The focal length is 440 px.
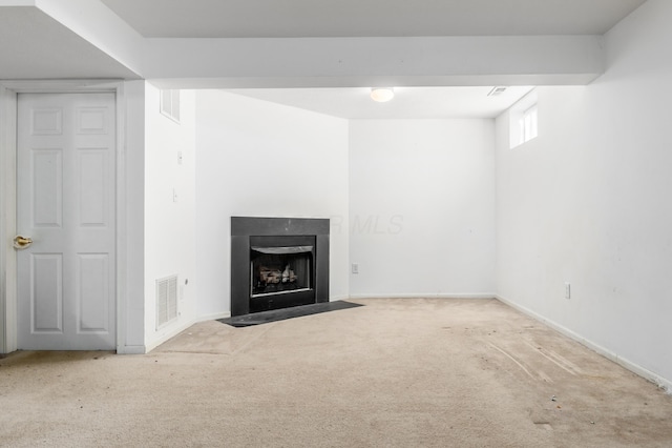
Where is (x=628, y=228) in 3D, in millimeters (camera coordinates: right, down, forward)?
(1896, 31, 2844)

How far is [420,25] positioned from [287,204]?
2689 mm

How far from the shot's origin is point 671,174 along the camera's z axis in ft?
7.97

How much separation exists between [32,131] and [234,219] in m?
1.94

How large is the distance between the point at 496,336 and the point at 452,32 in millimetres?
2436

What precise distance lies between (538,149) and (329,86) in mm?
2304

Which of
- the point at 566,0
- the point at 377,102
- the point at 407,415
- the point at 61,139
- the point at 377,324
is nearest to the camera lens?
the point at 407,415

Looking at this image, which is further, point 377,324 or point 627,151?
point 377,324

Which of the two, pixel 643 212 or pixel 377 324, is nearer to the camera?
pixel 643 212

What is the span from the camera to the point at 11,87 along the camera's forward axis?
3.18 m

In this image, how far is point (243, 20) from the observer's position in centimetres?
292

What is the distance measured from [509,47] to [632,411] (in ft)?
7.99

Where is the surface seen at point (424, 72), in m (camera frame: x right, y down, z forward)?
(0.64, -1.10, 3.19)

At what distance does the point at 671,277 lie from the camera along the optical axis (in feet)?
8.02

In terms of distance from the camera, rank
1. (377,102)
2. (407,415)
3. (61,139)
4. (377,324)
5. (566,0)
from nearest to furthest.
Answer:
(407,415) < (566,0) < (61,139) < (377,324) < (377,102)

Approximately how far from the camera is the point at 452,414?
2104 millimetres

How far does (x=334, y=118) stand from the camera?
18.5 feet

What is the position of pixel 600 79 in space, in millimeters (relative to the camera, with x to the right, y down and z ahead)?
(1915, -1047, 3182)

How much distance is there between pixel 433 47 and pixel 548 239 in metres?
2.18

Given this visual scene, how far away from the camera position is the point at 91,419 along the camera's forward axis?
208 centimetres

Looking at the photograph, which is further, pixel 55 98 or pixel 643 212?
pixel 55 98

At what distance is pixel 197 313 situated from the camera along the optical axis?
432 cm

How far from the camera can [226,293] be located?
4566 mm
